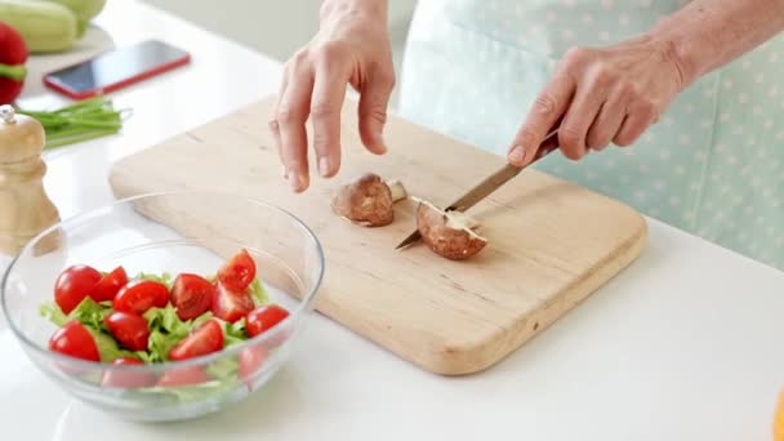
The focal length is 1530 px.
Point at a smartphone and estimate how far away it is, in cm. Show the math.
Location: (116, 68)
Edges: (48, 87), (187, 53)
Size in the image = sqrt((187 - 48)^2 + (87 - 53)^2) = 143 px
Physical size ≈ 13.4 cm
Distance from the camera = focal length * physical size / size in the image = 1530 * 13.4 / 143 = 143.4 cm
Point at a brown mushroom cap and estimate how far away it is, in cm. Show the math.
Location: (448, 232)
Edges: (417, 212), (476, 253)
Size in the image = sqrt((476 - 417)^2 + (253 - 212)^2) = 72 px
Physical size ≈ 5.3 cm
Distance from the camera = focal length * physical size / size in the image = 1530 * 5.3 / 72 = 112.6 cm
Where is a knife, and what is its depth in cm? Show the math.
Location: (488, 186)
Edges: (396, 249), (557, 132)
Size in the image = sqrt((557 - 396)^2 + (249 - 132)^2) = 199 px
Physical size ≈ 15.4 cm
Distance from the camera = focal length * physical size / size in the image = 1530 * 15.4 / 199 = 118.4 cm
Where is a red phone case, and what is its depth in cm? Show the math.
Location: (115, 84)
Edges: (49, 88), (190, 61)
Size in the image = sqrt((190 - 49)^2 + (88 - 61)^2) = 144 px
Physical size ≈ 13.5 cm
Distance from the camera = focal length * physical size / size in the image = 1530 * 13.5 / 144 = 143.4 cm
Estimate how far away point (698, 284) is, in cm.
114.7
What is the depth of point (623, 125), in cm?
119.1
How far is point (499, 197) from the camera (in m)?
1.211
